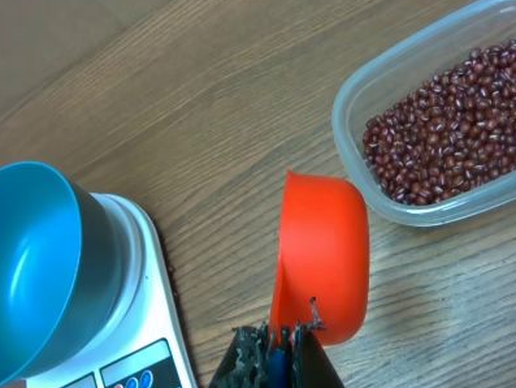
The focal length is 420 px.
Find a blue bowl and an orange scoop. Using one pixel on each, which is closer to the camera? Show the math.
Blue bowl: at (22, 275), depth ≈ 37.6 cm
Orange scoop: at (325, 245), depth ≈ 12.4 cm
Depths: 12.4 < 37.6
Answer: orange scoop
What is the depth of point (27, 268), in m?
0.378
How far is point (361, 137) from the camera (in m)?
0.302
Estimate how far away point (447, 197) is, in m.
0.259
